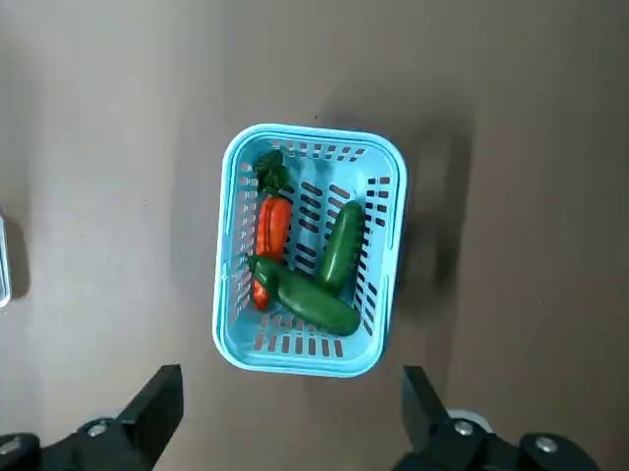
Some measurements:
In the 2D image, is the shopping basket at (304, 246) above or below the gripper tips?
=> above
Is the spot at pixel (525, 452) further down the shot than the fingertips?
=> yes
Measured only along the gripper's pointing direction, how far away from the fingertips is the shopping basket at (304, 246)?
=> 414 millimetres
